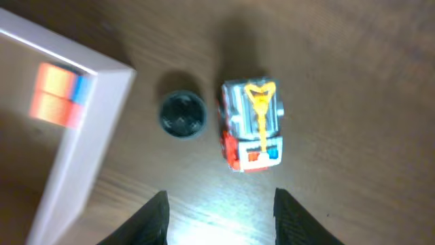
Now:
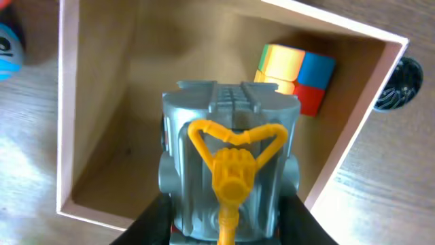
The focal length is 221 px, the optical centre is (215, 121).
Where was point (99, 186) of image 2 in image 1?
out of view
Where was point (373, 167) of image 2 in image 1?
[190, 192]
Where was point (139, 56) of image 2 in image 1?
out of view
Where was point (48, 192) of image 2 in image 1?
out of view
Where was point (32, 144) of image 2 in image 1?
out of view
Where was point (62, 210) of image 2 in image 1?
out of view
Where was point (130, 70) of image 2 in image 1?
out of view
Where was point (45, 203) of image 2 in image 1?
out of view
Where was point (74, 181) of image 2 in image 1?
out of view
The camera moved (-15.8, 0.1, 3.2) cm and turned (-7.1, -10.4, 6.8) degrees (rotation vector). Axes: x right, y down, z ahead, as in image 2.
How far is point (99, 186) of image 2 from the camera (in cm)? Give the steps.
Same point in image 1: out of view, so can't triangulate
Depth by eye ~ 20.5 cm
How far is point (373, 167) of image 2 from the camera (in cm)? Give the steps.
Same point in image 1: (190, 192)
Lens distortion: small
Corrected for the turn = (190, 192) rotated by (7.1, 10.4, -6.8) degrees = (237, 163)
Disparity in x = 237 - 373 = -136 px
Pixels from centre = 237 - 215 = 22 px
Depth = (focal length * move right - pixels from centre * move ahead) / disparity = (221 * (-15.8) - 22 * 3.2) / (-136) = (-3491.8 - 70.4) / (-136) = -3562.2 / (-136) = 26.2 cm
